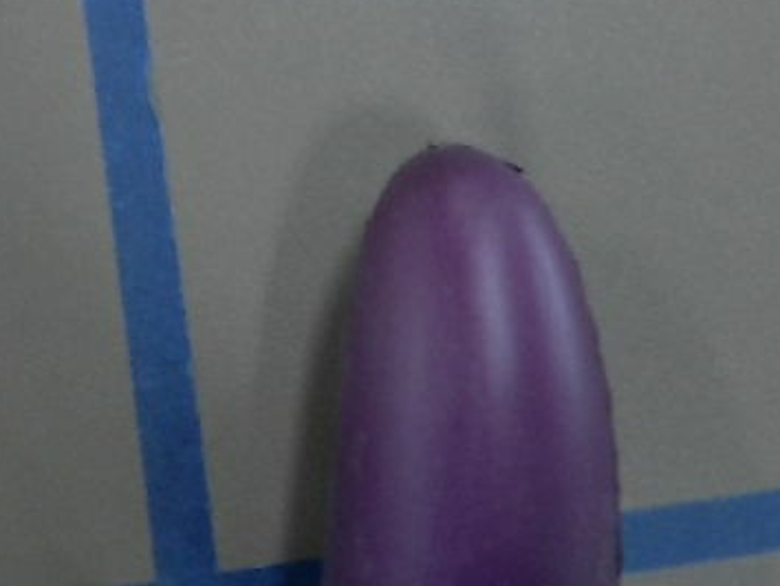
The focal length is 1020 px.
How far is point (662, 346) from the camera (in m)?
0.17
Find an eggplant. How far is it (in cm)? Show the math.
Pixel: (470, 578)
Edges: (343, 424), (614, 442)
Span in the image = sqrt((614 - 343)^2 + (442 - 424)^2) = 272 px
Real span ≈ 3.8 cm
Depth = focal length * real span / span in the image = 1020 * 3.8 / 272 = 14.2 cm
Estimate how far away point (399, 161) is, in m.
0.17
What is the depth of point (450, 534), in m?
0.13
